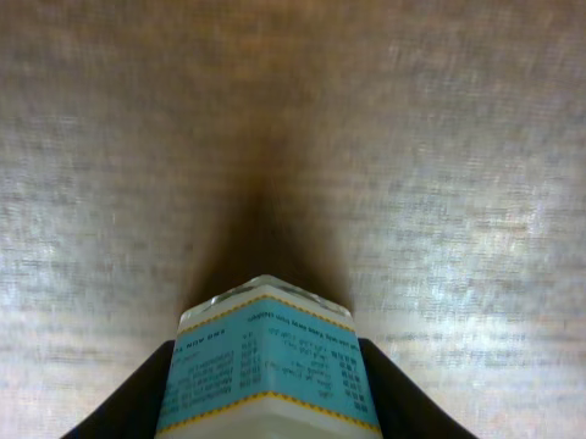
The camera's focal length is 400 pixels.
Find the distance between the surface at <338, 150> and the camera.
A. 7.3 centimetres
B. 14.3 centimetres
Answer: A. 7.3 centimetres
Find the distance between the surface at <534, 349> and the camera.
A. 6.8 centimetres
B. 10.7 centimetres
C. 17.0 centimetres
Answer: B. 10.7 centimetres
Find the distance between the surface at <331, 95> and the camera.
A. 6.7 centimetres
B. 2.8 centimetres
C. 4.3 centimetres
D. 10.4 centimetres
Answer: A. 6.7 centimetres
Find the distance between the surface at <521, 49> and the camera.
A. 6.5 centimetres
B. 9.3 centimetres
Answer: A. 6.5 centimetres
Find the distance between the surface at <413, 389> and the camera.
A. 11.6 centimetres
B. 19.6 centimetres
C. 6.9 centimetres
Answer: C. 6.9 centimetres
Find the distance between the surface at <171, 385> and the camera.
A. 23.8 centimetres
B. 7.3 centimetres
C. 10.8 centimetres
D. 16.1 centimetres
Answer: B. 7.3 centimetres
